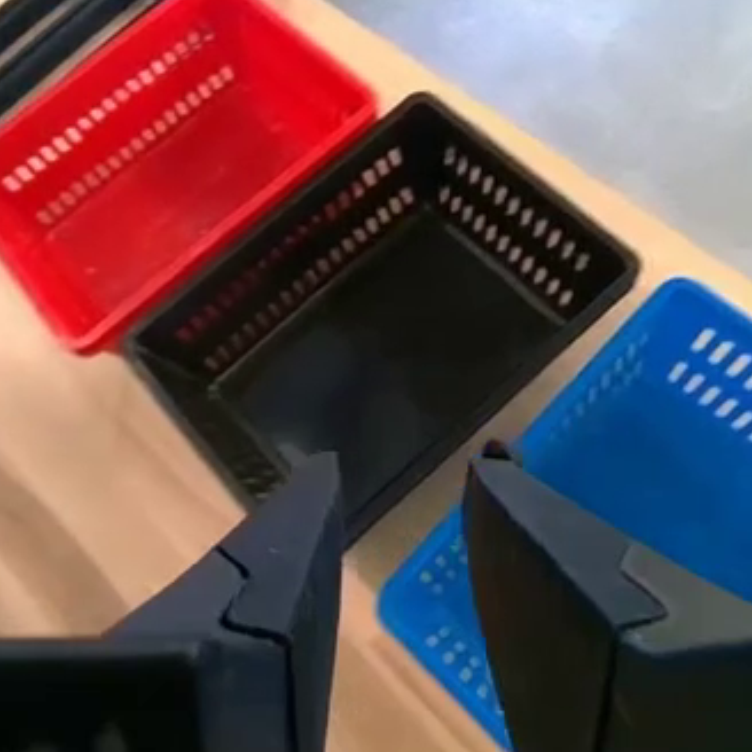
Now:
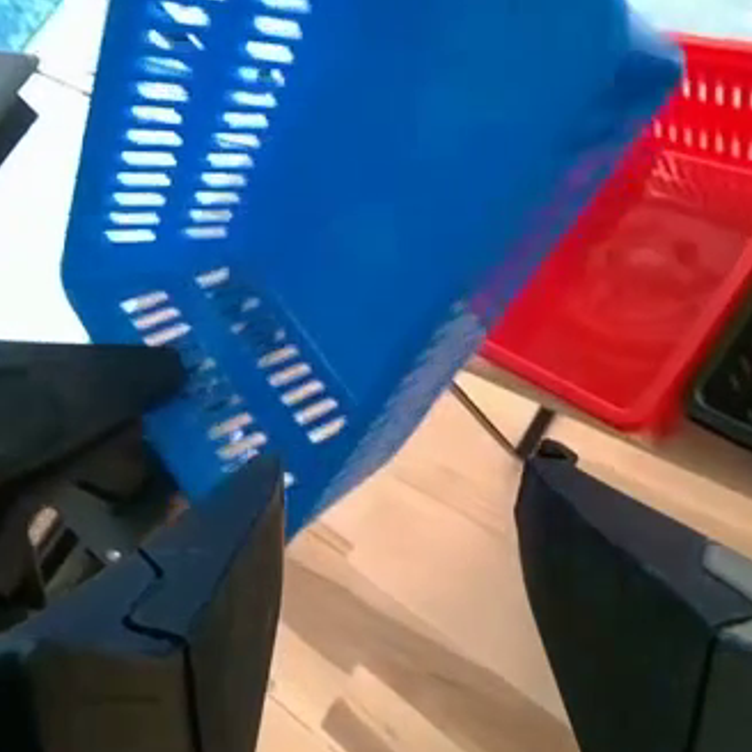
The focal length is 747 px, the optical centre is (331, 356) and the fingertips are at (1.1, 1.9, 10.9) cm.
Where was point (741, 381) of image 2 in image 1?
[190, 335]
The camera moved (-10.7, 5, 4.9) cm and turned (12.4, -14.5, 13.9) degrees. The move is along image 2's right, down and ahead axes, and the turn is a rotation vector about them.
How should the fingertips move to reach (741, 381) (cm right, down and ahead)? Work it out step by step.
In image 1: (190, 335)
Lens distortion: small
Without the rotation = (190, 335) rotated by (-12.4, 14.5, -13.9) degrees = (398, 509)
Disparity in x = 398 - 741 = -343 px
Pixels from centre = 398 - 331 = 67 px
Depth = (focal length * move right - pixels from centre * move ahead) / disparity = (747 * (-10.7) - 67 * 4.9) / (-343) = (-7992.9 - 328.3) / (-343) = -8321.2 / (-343) = 24.3 cm
Right of the camera ≈ 13.5 cm
Down from the camera ≈ 0.8 cm
From the fingertips = (right, down, depth) - fingertips = (13.5, 0.8, 24.3) - (1.1, 1.9, 10.9) = (12.4, -1.1, 13.4) cm
Would the fingertips close on that exact spot? no
